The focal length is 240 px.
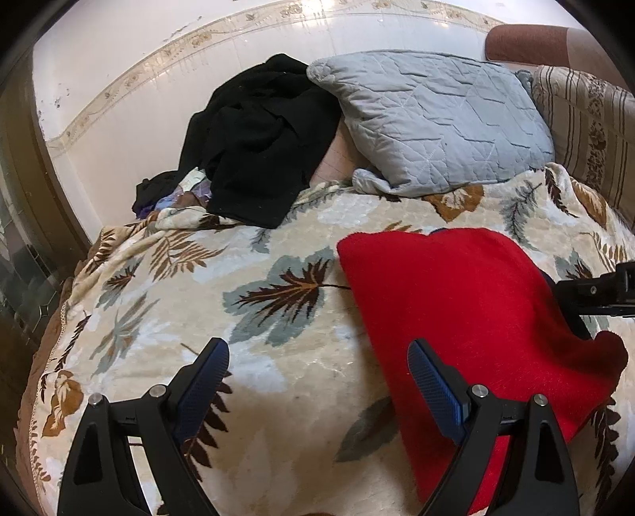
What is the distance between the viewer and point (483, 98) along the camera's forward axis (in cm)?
33.5

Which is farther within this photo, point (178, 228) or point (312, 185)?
point (312, 185)

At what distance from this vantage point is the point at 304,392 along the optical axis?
0.182 metres

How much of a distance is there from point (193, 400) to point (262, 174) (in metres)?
0.420

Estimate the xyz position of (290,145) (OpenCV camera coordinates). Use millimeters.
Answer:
(-51, -245, 419)

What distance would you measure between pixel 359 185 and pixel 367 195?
2.4cm

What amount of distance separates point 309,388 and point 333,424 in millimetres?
37

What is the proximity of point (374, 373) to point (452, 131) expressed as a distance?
1.342 feet

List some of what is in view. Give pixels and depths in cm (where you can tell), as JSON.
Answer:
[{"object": "leaf-patterned blanket", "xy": [246, 377], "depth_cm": 20.0}, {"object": "striped cushion", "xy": [587, 131]}, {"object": "red garment", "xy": [468, 301], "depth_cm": 14.3}, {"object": "grey quilted pillow", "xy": [432, 119], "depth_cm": 33.2}]

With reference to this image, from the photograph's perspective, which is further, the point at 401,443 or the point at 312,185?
the point at 312,185

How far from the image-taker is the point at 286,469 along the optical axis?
13.4 centimetres

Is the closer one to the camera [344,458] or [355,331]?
[344,458]

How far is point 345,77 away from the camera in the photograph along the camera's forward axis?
0.347 m

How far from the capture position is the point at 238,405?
0.591 ft

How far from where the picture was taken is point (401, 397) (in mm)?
129

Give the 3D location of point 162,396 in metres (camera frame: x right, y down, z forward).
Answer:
(-0.053, 0.042, 0.063)

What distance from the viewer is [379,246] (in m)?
0.221

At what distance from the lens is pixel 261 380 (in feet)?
0.643
